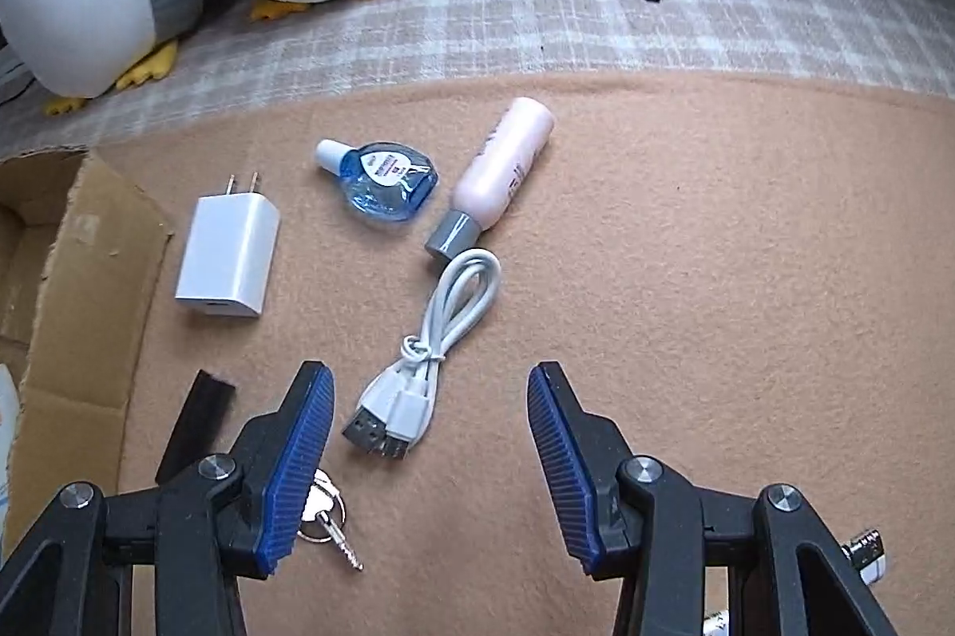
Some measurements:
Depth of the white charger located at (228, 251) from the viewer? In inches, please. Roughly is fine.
about 7 in
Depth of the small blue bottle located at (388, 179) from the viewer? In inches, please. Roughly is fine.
about 7 in
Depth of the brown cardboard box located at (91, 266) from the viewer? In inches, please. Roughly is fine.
about 7 in
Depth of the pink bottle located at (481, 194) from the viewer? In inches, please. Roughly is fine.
about 7 in
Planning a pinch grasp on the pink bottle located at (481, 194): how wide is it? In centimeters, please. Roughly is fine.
about 2 cm
